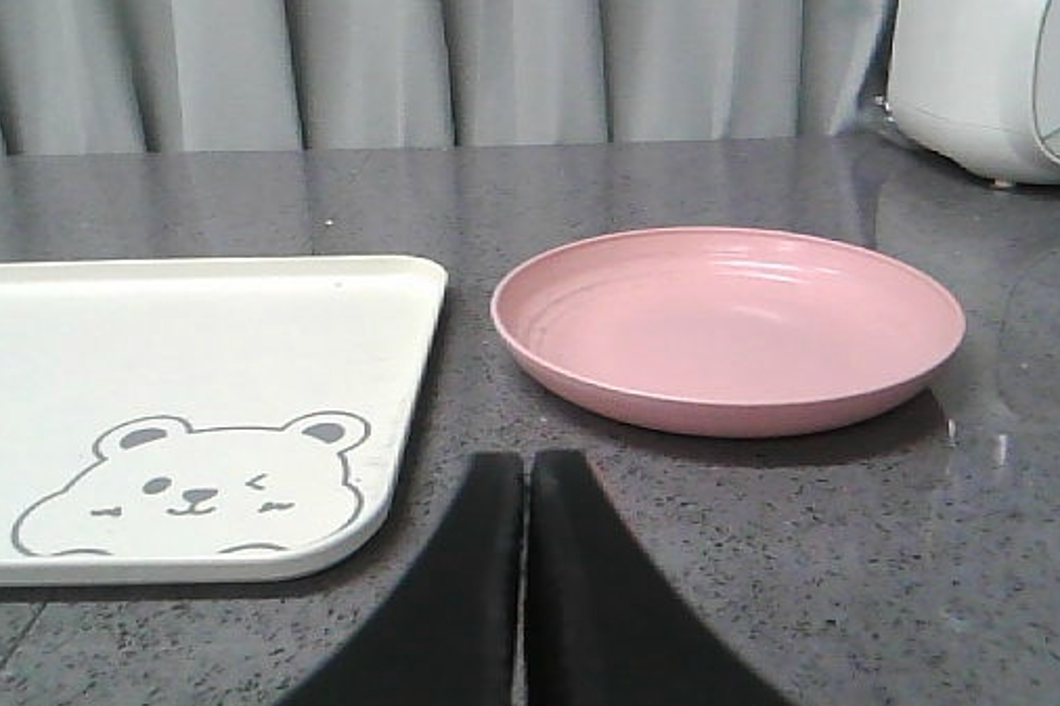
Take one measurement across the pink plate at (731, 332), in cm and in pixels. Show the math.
Physical size ≈ 18.8 cm
Opposite edges: (496, 323), (959, 341)
Size in pixels = √((959 - 496)² + (341 - 323)²) = 463 px
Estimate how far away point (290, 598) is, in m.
0.317
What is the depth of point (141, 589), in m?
0.324
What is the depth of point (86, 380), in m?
0.455
